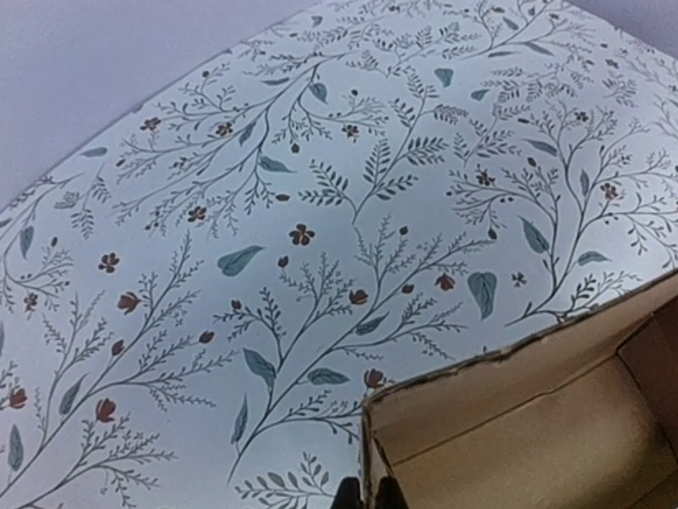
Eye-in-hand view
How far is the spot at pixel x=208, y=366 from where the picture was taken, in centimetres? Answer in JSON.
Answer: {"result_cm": 26.5}
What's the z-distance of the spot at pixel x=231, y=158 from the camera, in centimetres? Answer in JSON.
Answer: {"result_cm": 35.5}
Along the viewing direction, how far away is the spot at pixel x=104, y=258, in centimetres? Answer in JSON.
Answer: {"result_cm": 31.1}
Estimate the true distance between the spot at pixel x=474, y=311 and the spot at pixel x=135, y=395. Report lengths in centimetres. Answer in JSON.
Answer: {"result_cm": 21.4}
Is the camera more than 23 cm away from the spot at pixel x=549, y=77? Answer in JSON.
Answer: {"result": true}
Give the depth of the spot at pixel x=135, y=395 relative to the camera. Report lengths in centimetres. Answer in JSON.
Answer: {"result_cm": 25.6}
